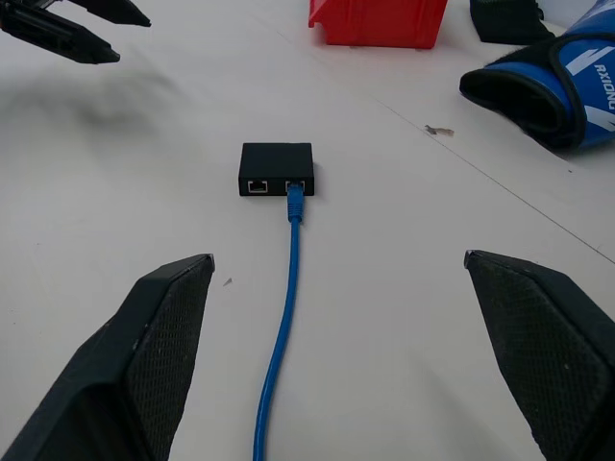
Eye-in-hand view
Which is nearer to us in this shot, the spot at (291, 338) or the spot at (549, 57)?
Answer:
Looks like the spot at (291, 338).
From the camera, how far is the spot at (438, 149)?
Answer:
It's 328 millimeters away.
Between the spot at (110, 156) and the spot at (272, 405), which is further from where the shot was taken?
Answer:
The spot at (110, 156) is farther.
